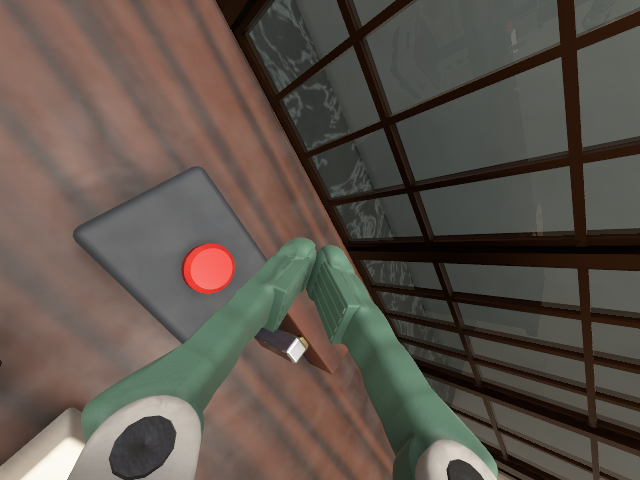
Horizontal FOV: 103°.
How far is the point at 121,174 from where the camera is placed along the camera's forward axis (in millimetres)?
232

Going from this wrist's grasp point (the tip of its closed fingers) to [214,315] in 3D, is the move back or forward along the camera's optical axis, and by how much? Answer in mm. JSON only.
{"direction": "back", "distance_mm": 60}

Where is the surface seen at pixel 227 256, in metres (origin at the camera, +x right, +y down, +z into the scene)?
(-0.084, 0.015, 0.234)

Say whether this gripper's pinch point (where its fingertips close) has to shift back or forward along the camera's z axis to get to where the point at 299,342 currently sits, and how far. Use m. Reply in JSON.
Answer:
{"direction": "forward", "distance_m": 0.092}

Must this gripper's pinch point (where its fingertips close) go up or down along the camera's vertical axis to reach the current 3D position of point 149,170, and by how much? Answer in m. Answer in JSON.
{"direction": "up", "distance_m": 0.079}

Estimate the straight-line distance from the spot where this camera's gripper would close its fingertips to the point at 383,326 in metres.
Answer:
0.053

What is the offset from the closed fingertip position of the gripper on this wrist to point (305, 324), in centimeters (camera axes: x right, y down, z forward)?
(-1.3, 8.9, 17.4)

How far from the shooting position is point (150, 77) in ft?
0.819

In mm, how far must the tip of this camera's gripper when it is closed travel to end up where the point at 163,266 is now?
144

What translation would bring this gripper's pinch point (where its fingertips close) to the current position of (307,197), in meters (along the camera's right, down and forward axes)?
(-0.014, -0.076, 0.247)

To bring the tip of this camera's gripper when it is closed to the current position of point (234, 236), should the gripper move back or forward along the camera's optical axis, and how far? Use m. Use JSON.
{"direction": "forward", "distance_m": 0.116}

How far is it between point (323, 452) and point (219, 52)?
1.846 feet

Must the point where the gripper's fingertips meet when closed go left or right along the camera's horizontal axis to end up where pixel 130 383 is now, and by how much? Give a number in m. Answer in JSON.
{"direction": "left", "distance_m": 0.035}

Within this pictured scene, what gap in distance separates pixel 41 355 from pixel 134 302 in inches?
2.59

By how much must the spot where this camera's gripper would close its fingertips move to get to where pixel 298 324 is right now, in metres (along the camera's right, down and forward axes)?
(-0.021, 0.087, 0.167)

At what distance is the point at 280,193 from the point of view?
13.76 inches

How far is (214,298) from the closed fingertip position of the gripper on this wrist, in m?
0.144

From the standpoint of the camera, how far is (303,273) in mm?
113

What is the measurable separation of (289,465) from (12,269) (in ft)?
1.231

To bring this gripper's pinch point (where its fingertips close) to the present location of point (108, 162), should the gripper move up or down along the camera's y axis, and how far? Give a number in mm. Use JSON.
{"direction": "up", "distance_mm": 81}
